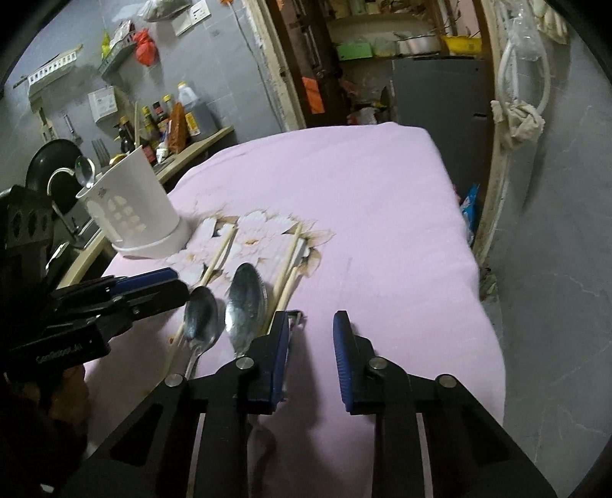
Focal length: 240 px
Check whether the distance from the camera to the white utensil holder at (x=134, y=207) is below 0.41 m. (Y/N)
Y.
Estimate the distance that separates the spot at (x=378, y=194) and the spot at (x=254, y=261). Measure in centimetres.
Looks like 13.7 cm.
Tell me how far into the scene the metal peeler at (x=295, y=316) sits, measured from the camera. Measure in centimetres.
The metal peeler at (x=295, y=316) sits about 14.6 cm away.
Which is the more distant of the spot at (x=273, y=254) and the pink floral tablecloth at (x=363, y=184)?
The pink floral tablecloth at (x=363, y=184) is the more distant one.
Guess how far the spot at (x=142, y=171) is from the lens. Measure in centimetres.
19.2 cm from the camera.
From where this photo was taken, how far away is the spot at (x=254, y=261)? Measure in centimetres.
Approximately 19.6 cm.
